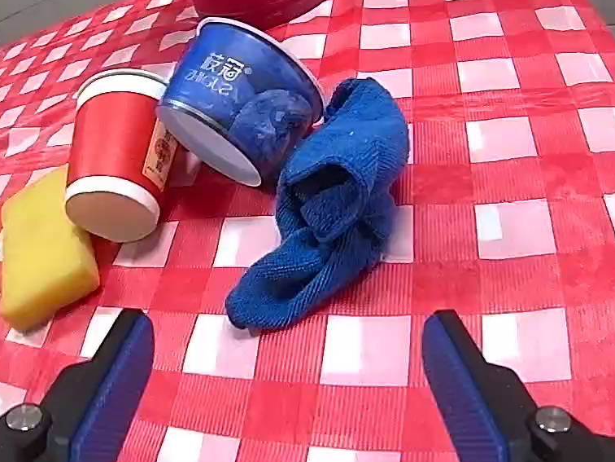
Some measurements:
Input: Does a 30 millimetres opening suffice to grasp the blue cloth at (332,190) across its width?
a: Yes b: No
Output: b: No
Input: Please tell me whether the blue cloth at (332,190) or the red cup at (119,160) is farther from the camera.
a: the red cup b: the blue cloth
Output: a: the red cup
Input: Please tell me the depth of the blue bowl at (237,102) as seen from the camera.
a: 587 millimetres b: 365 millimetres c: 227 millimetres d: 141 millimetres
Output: c: 227 millimetres
